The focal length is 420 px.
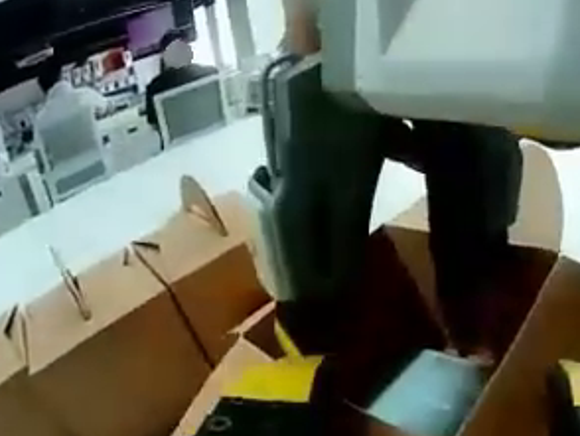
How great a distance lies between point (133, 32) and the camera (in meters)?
2.856

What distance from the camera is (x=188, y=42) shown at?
2.442m

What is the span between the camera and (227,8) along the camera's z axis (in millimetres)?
5355

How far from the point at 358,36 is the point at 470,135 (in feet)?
0.237

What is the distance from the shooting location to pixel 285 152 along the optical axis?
110mm

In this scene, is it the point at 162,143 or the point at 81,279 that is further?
the point at 162,143

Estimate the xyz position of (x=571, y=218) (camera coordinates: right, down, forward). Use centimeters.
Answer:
(23.3, 0.4, 29.2)

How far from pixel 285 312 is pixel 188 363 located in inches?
5.07

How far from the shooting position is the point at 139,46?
9.268 feet

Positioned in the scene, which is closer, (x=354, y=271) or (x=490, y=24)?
(x=490, y=24)

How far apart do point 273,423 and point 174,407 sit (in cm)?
17.3

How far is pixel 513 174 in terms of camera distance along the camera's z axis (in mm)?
139

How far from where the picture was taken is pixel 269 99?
0.351 ft

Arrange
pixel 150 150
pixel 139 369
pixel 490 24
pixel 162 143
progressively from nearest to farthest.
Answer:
pixel 490 24, pixel 139 369, pixel 162 143, pixel 150 150

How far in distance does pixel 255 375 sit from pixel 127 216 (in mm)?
605

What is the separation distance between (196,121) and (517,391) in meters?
2.420

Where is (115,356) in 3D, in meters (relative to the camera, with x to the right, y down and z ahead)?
(-0.101, 0.074, 0.206)

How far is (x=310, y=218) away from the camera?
0.119 meters

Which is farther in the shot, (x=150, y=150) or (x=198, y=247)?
(x=150, y=150)

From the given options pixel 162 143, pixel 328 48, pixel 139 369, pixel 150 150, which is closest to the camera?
pixel 328 48

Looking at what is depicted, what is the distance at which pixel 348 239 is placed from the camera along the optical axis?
125mm

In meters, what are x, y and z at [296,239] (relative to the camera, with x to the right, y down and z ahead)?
(0.002, 0.006, 0.120)

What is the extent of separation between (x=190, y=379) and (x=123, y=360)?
0.145 ft
